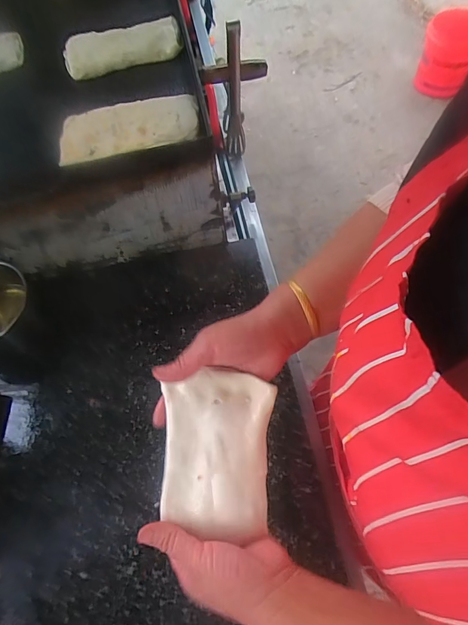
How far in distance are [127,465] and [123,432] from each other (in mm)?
41

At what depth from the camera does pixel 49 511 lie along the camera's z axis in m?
0.464

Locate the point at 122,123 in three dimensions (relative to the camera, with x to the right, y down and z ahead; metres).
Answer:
(-0.134, -0.227, 0.475)

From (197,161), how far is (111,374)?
0.993ft

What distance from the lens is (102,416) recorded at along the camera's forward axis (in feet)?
1.692

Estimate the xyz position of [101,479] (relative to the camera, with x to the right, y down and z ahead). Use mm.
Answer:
(-161, 202, 477)

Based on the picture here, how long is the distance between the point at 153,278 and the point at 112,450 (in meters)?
0.258

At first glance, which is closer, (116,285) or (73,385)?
(73,385)

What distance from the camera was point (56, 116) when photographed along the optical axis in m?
0.513

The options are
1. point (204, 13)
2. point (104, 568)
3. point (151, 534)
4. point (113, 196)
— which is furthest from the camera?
point (204, 13)

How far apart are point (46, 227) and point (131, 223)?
4.31 inches

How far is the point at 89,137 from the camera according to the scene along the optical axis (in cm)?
47.2

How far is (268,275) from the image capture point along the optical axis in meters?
0.654

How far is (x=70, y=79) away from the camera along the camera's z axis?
1.730 ft

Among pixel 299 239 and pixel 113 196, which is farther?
pixel 299 239

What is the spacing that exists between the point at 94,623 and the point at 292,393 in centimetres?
32.9

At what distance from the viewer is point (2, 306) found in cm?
58.4

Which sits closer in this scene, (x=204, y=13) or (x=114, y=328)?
(x=114, y=328)

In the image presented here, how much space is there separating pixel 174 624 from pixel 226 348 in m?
0.300

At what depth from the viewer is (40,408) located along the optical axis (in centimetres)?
52.6

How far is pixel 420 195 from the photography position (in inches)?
9.00

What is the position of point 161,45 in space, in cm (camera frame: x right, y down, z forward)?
(-9.9, -36.6, 54.1)

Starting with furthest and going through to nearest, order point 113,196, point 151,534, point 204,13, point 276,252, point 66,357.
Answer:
point 276,252
point 204,13
point 66,357
point 113,196
point 151,534
